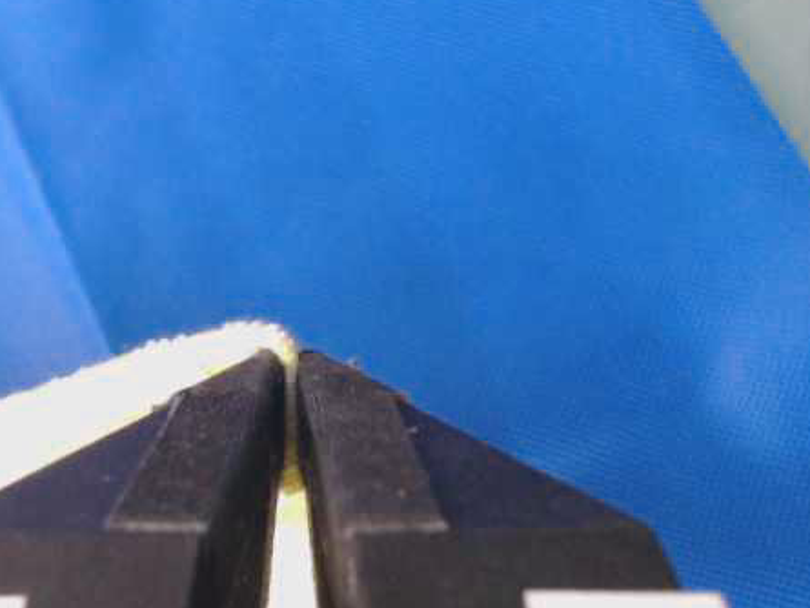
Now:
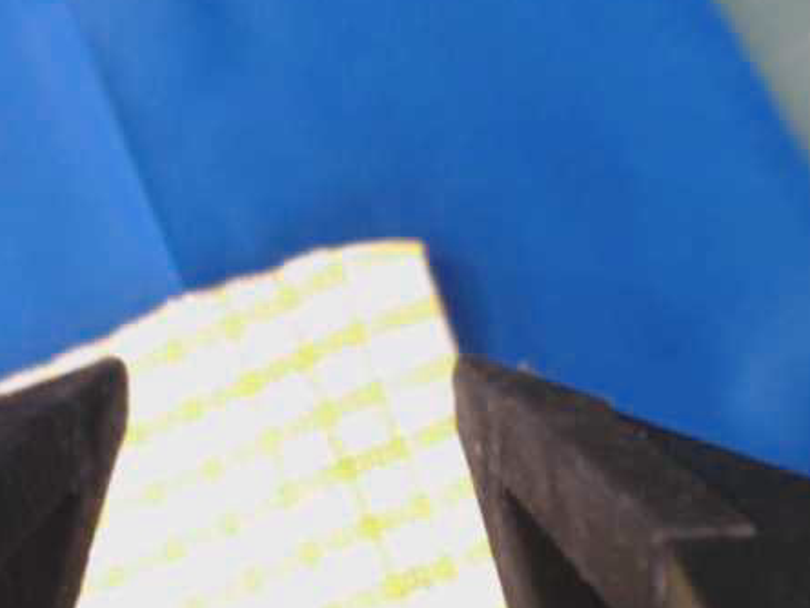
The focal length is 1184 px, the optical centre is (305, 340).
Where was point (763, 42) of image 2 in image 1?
[718, 2]
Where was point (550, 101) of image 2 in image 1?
[487, 76]
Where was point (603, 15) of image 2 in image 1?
out of view
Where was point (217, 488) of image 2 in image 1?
hidden
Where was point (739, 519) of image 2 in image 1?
on the gripper
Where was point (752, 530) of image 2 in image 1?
on the gripper
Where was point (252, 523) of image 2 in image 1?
hidden
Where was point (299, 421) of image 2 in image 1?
hidden
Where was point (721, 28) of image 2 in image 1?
out of view
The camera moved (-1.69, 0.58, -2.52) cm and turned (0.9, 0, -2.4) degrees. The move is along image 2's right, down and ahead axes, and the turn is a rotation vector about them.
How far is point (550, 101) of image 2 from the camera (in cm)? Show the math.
Same point in image 1: (487, 76)
Lens distortion: small
Without the rotation = (487, 76) rotated by (-0.9, 0, 2.4) degrees = (497, 103)
Disparity in x = 497 - 550 = -53 px
Pixels from centre = 497 - 305 = 192 px
Depth = (focal length * move right - pixels from centre * move ahead) / disparity = (1184 * (-1.69) - 192 * (-2.52)) / (-53) = (-2000.96 - (-483.84)) / (-53) = -1517.12 / (-53) = 28.6 cm
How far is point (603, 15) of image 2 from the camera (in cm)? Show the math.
Same point in image 1: out of view, so can't triangulate
Depth ~ 28.7 cm
